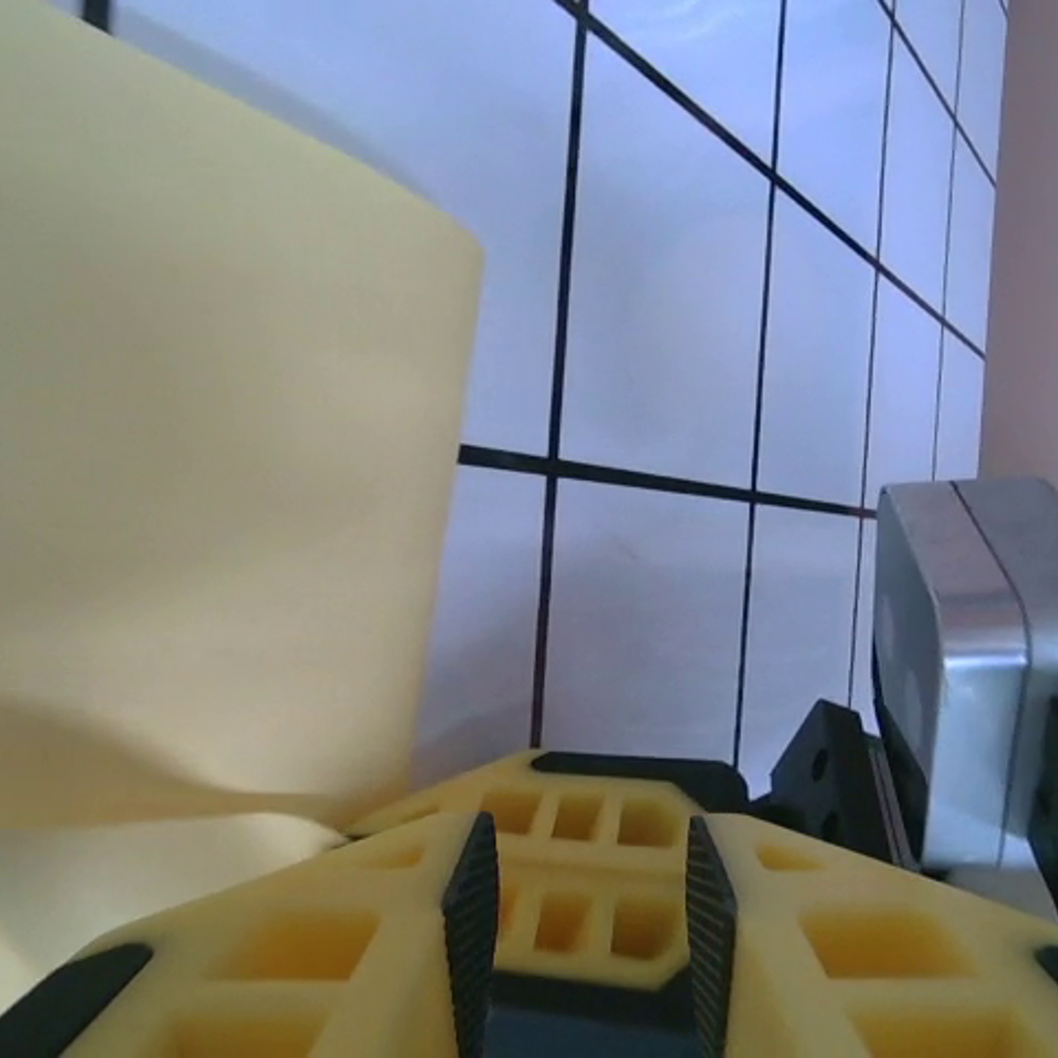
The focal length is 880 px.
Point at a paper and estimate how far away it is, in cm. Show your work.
Location: (175, 336)
Edge pixels: (100, 736), (193, 82)
Size in pixels = sqrt((193 - 100)^2 + (736 - 82)^2) = 661 px
Physical size: about 9.2 cm
Depth = focal length * physical size / size in pixels = 880 * 9.2 / 661 = 12.2 cm
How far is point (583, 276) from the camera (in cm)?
19.7
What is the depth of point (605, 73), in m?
0.199
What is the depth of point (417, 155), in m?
0.156
